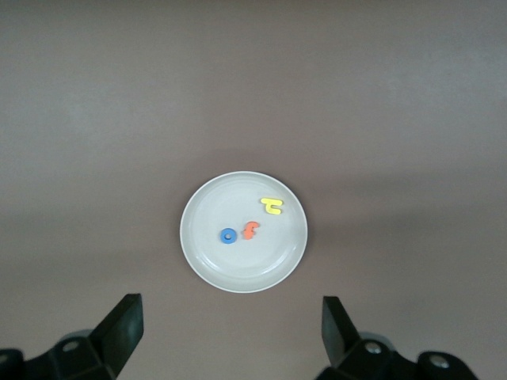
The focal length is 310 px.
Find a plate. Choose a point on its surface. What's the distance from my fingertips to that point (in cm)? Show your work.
Where the fingertips would meet: pixel (235, 302), depth ~ 16.4 cm
Plate: pixel (243, 229), depth ~ 49.6 cm
Ahead = object depth - fingertip depth = 49.6 - 16.4 = 33.2 cm
Right of the fingertips ~ -0.8 cm
Down from the fingertips ~ 0.2 cm
Total distance = sqrt(ahead**2 + right**2 + down**2) = sqrt(33.2**2 + (-0.8)**2 + 0.2**2) = 33.2 cm
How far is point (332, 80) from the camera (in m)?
0.461
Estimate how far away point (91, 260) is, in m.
0.507
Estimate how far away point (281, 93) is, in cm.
46.4
